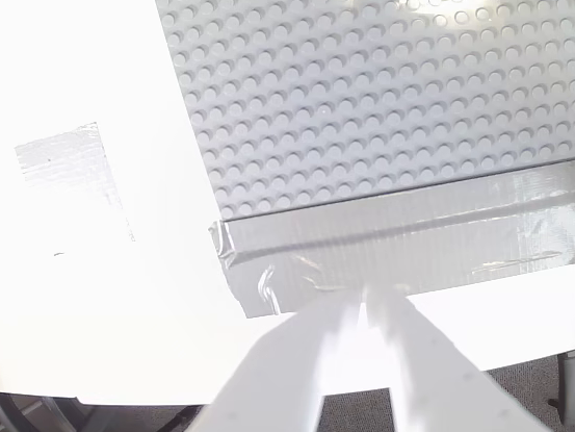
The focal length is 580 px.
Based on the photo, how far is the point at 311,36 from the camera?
0.20 metres

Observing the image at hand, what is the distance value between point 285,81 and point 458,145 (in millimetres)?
69

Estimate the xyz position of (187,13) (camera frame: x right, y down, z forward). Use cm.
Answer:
(-3.8, -7.5, 19.9)

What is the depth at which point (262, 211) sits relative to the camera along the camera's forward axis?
233 millimetres

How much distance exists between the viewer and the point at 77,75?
21.9cm

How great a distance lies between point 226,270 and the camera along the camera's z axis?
0.25 m

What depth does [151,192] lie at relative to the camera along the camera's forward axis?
238 millimetres

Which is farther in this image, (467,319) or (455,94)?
(467,319)

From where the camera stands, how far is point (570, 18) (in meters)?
0.17

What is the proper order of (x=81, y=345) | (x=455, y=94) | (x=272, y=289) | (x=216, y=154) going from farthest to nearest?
(x=81, y=345), (x=272, y=289), (x=216, y=154), (x=455, y=94)

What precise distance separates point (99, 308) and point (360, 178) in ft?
0.49

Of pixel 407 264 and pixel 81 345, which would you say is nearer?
pixel 407 264

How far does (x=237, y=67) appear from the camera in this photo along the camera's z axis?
20.8 centimetres

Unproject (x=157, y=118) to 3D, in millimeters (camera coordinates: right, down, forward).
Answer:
(-53, -39, 223)

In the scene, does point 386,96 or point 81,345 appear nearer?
point 386,96

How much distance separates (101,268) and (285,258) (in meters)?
0.09

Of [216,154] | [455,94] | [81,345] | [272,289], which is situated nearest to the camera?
[455,94]

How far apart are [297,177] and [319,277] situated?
1.86 inches

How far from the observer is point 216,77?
0.692 feet

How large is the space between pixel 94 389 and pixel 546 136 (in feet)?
0.91

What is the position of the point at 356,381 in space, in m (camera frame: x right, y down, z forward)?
(0.033, 0.083, 0.271)

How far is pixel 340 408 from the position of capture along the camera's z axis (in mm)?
1141

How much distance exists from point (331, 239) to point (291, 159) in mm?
38
